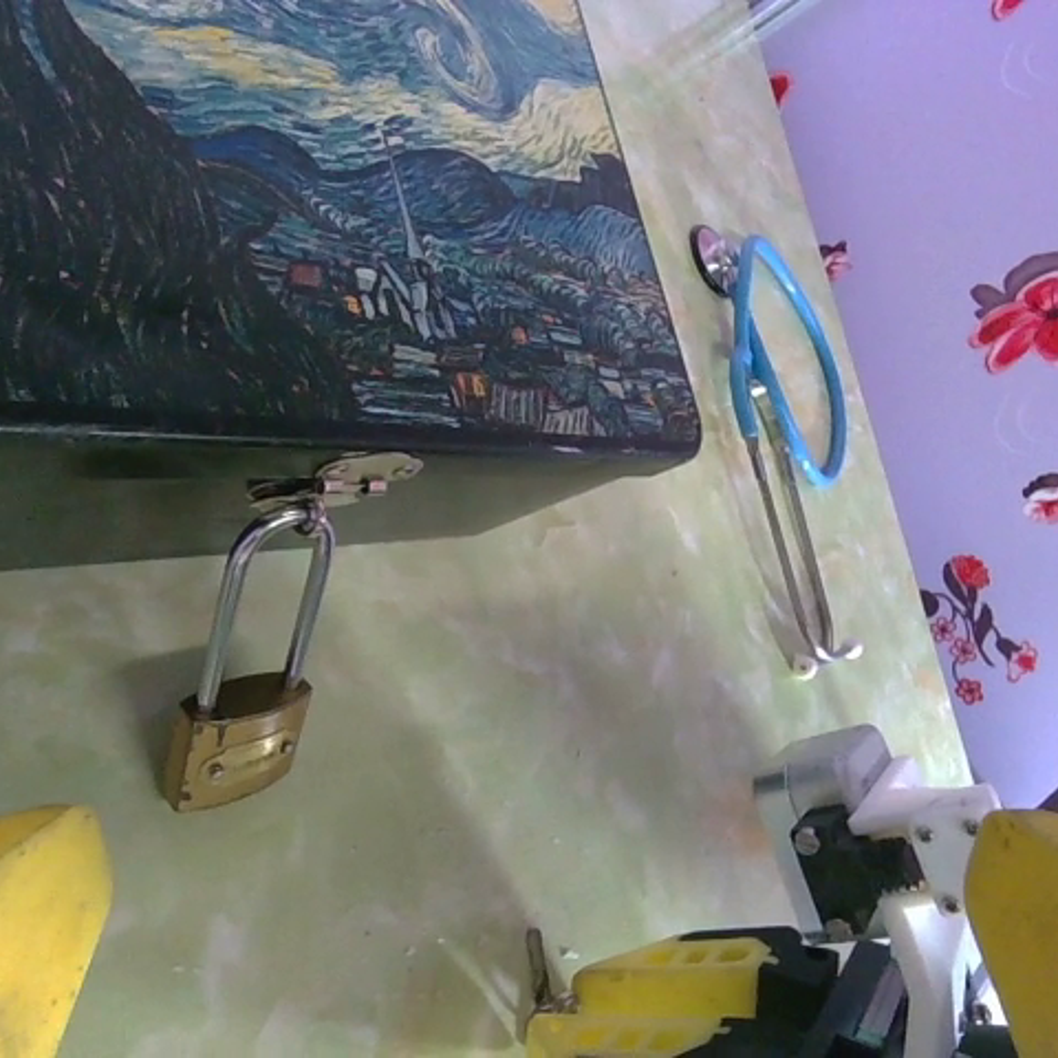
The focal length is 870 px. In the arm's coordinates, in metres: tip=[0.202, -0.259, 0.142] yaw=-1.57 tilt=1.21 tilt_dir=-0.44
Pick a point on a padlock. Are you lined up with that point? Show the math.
Padlock: at (239, 728)
Going straight down, the gripper lands at: (51, 874)
Offset right in the picture ≈ 0.021 m
Offset up in the picture ≈ 0.030 m
Picture right, in the arm's axes = (cos(yaw), sin(yaw)) = (cos(-1.57), sin(-1.57)) = (0.001, -1.000)
Picture up, in the arm's axes = (-sin(yaw), cos(yaw)) = (1.000, 0.001)
Move = offset right × picture right + offset up × picture up = 0.021 × (0.001, -1.000) + 0.030 × (1.000, 0.001) = (0.030, -0.021) m
Target = tip + move = (0.202, -0.259) + (0.030, -0.021) = (0.232, -0.280) m
Distance to move = √(0.030² + (-0.021)²) = 0.037 m
Lined up (within 0.02 m)? 0.037 ≥ 0.02, so no
